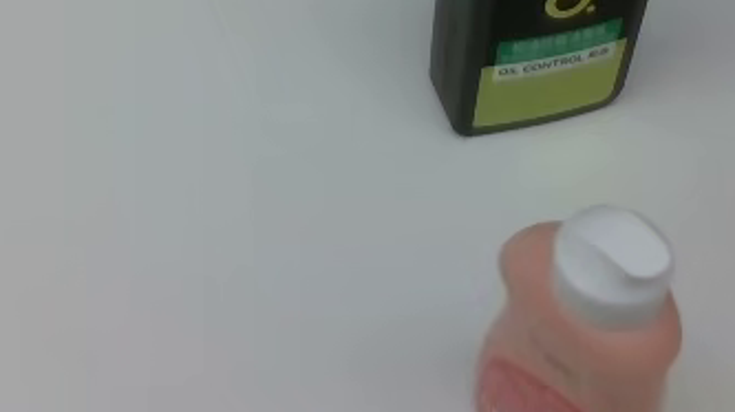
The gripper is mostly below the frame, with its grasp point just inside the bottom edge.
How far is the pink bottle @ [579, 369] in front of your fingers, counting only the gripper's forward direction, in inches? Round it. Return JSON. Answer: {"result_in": 8}
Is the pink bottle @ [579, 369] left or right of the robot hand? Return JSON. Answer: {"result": "right"}
